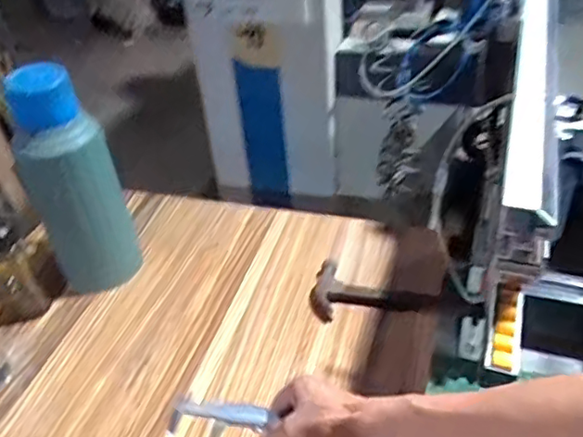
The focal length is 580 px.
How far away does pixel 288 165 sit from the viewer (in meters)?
1.551

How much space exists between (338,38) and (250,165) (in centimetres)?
44.2

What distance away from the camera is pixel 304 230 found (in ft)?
4.014

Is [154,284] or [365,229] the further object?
[365,229]

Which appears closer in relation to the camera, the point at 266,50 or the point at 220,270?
the point at 220,270

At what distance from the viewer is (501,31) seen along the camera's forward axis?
98.4 cm

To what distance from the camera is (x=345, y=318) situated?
3.274 ft

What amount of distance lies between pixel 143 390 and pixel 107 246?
28.9 centimetres

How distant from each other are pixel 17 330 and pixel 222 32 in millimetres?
794

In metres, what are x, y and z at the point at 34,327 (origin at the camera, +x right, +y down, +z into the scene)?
(-0.462, 0.196, 1.035)

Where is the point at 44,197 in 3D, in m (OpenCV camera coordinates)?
(-0.426, -0.036, 0.989)

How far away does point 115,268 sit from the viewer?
109.1 cm

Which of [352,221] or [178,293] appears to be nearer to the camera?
[178,293]

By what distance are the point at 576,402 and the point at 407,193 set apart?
1117mm

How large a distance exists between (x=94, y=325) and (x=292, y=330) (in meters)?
0.346

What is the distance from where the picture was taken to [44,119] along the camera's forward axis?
0.917 metres

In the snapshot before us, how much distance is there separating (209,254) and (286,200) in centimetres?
49.4

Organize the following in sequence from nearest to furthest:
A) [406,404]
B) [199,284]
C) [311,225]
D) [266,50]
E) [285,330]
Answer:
[406,404] < [285,330] < [199,284] < [311,225] < [266,50]

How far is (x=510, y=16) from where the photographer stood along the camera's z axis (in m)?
0.992

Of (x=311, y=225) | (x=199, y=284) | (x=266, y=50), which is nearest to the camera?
(x=199, y=284)

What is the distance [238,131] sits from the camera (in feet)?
4.966

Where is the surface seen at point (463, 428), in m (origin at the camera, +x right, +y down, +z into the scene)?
(0.146, 0.178, 0.493)

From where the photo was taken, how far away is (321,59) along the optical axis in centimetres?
130.7
